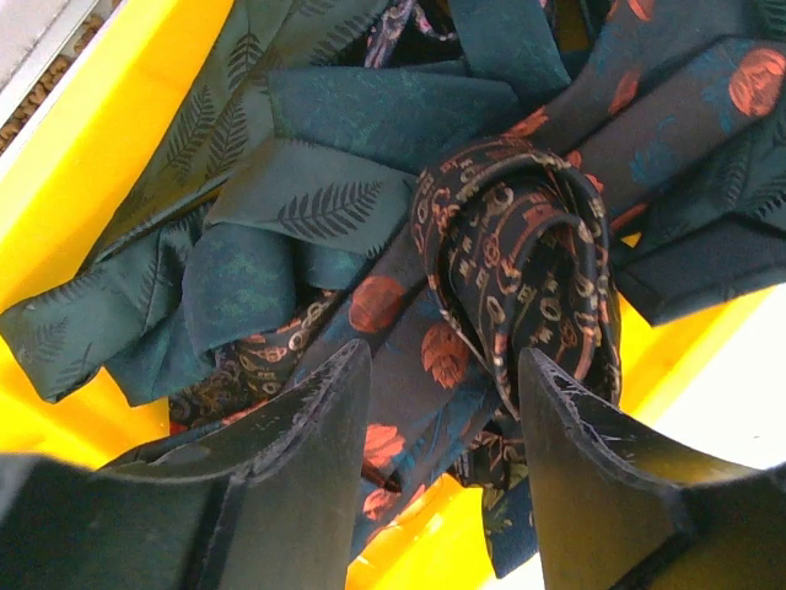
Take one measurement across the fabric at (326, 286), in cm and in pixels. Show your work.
True span: about 25.2 cm
Edge pixels: (62, 286), (768, 286)
Span in pixels = 768 - 62 = 706 px
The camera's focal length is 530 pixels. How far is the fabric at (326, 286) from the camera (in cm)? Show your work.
Distance from the camera = focal length * true span / span in pixels = 530 * 25.2 / 706 = 18.9 cm
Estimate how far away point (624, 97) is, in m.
0.199
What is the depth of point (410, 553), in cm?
26.6
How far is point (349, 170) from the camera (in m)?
0.178
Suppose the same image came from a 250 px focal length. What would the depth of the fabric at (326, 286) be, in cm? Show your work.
Distance from the camera = focal length * true span / span in pixels = 250 * 25.2 / 706 = 8.9 cm
